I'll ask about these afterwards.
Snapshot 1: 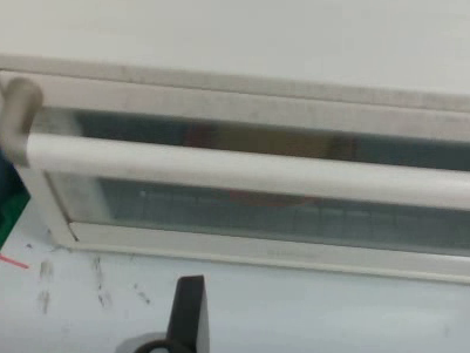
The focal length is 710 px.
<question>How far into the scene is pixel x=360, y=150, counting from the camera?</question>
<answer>Estimated at 47.2 cm.</answer>
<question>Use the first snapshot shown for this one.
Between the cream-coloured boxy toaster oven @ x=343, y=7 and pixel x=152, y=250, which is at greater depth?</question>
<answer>Farther: pixel x=152, y=250</answer>
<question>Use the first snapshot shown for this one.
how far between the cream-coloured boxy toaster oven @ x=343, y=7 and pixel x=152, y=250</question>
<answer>It's about 32.3 cm.</answer>
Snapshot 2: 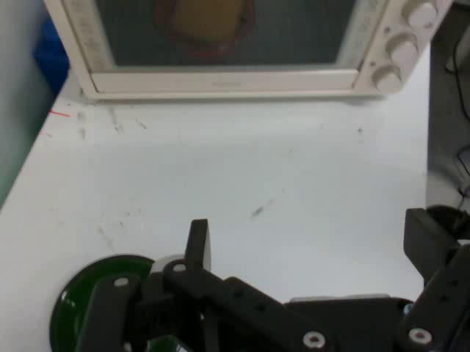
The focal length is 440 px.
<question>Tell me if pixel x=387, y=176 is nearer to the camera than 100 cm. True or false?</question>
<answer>True.</answer>
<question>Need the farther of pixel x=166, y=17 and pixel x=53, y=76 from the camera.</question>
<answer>Pixel x=53, y=76 lies farther out.</answer>
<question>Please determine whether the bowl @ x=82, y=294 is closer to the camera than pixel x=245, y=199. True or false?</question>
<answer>True.</answer>
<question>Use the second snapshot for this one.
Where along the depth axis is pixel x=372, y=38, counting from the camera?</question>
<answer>That's 61.0 cm.</answer>
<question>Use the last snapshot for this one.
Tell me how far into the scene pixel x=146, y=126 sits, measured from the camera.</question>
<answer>Roughly 71.4 cm from the viewpoint.</answer>
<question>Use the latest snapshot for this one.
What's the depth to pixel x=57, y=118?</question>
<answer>About 71.3 cm.</answer>
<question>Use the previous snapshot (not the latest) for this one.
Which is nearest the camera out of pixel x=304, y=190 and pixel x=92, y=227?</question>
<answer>Pixel x=304, y=190 is nearer the lens.</answer>
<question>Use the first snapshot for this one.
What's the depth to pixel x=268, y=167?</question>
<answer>40.4 cm or so.</answer>
